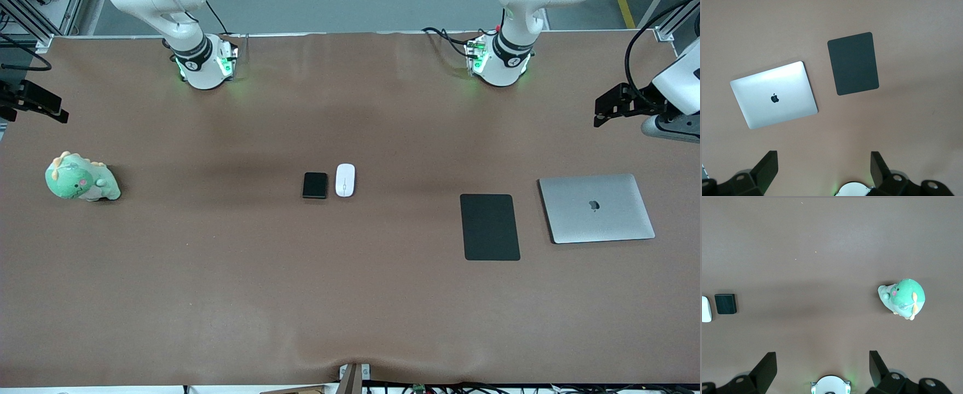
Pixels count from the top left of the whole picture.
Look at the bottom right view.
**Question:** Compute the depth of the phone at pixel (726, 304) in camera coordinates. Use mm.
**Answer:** 634 millimetres

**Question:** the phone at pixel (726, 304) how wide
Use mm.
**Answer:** 79 millimetres

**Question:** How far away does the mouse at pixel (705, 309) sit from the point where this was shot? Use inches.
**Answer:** 25.2 inches

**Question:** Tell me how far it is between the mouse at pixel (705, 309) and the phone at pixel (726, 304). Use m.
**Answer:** 0.091 metres

